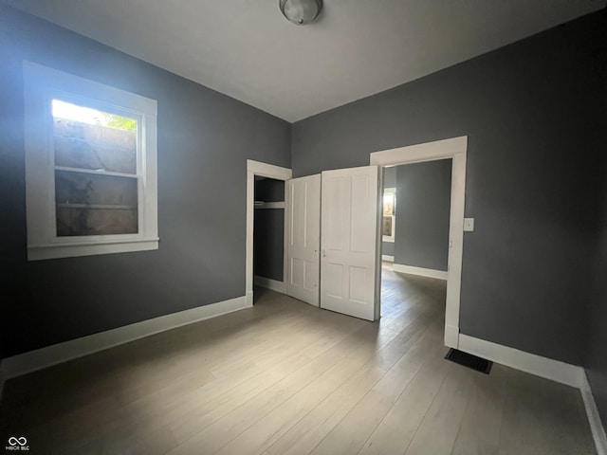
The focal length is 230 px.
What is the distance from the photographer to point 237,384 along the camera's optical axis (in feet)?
6.06

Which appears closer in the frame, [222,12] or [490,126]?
[222,12]

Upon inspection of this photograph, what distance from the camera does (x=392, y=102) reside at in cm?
292

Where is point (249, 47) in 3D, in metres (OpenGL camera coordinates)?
(-0.53, 1.77, -2.25)

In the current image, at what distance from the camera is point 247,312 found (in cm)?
329

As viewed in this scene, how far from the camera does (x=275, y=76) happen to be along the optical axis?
2.70 m

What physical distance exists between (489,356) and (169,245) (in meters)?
3.62

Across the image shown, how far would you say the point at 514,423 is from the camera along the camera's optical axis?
5.03 ft

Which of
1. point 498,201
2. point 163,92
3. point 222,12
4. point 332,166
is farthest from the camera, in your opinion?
point 332,166

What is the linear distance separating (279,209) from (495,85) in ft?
10.8

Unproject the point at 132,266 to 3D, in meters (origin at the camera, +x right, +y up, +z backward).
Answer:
(-1.83, -0.42, -2.44)

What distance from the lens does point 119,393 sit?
172cm

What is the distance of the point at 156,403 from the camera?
5.38ft

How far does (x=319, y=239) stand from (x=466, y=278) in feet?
6.19

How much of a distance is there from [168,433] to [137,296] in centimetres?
154

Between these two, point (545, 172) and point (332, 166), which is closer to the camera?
point (545, 172)

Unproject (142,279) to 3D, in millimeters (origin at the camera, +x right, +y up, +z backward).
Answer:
(-1770, -569, -2512)

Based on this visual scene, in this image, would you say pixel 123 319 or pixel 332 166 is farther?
pixel 332 166

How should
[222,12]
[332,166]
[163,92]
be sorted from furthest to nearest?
1. [332,166]
2. [163,92]
3. [222,12]

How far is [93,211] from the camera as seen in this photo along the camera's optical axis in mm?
2273

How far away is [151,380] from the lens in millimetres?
1866

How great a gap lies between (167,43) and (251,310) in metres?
3.27

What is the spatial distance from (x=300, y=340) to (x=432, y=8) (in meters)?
3.24
